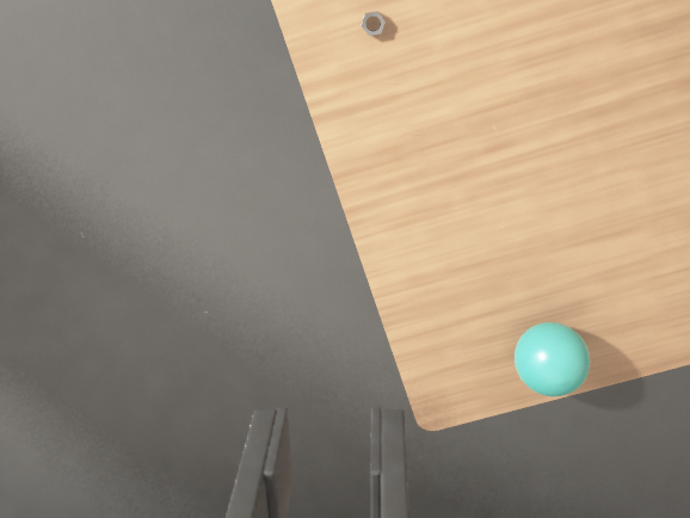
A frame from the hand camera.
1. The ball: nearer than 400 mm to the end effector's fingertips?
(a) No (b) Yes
b
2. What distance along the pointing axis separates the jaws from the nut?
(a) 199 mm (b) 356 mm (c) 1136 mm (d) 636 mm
a
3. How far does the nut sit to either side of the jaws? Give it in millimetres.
6 mm right
